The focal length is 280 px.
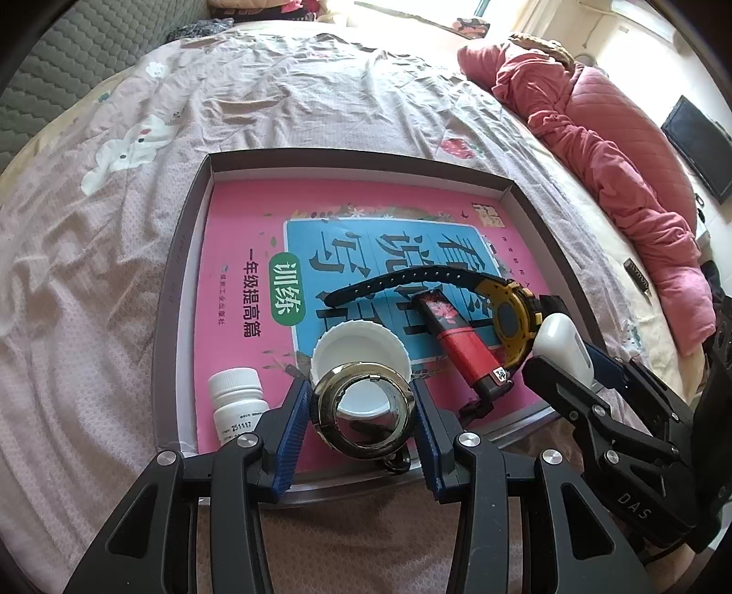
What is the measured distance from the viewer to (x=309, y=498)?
0.308 ft

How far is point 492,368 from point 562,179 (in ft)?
1.914

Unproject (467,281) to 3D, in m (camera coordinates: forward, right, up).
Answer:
(0.176, 0.070, 0.021)

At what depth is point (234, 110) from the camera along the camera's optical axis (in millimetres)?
268

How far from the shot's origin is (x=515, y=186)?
0.255m

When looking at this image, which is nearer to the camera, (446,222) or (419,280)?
(419,280)

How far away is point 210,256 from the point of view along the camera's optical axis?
6.41 inches

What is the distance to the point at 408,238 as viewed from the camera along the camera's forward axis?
209 mm

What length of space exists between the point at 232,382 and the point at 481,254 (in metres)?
0.210

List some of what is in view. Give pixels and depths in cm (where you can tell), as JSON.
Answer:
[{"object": "wrinkled pink sheet", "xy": [297, 100], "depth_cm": 29.4}, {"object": "red lighter", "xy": [462, 343], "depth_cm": 14.8}, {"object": "shallow brown box lid", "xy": [183, 256], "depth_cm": 14.0}, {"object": "red quilt", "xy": [617, 174]}, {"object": "white jar cap", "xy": [357, 347], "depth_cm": 14.2}, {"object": "pink book", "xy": [237, 219], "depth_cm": 18.1}]

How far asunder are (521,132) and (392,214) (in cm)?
61.1

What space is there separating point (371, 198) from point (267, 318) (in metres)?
0.134

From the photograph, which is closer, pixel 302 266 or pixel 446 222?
pixel 302 266

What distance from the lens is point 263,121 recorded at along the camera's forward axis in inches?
10.47

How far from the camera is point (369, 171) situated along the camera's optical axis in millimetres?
224

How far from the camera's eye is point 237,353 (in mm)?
141

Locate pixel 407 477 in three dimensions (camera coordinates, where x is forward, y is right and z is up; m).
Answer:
(0.107, 0.020, -0.072)

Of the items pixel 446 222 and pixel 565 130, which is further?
pixel 565 130
